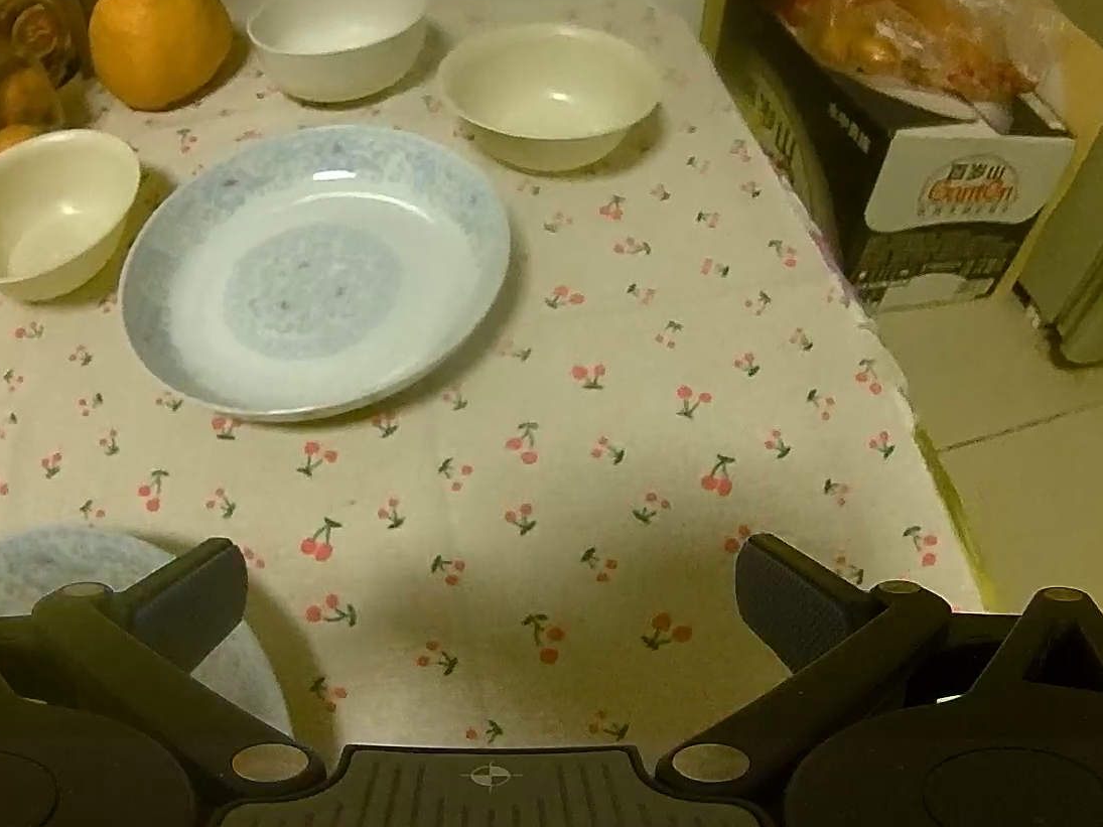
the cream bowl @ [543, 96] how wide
11.0 cm
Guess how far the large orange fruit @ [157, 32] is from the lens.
39.3 cm
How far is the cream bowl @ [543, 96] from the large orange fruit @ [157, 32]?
23.7 cm
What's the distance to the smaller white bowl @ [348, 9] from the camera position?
44.9 cm
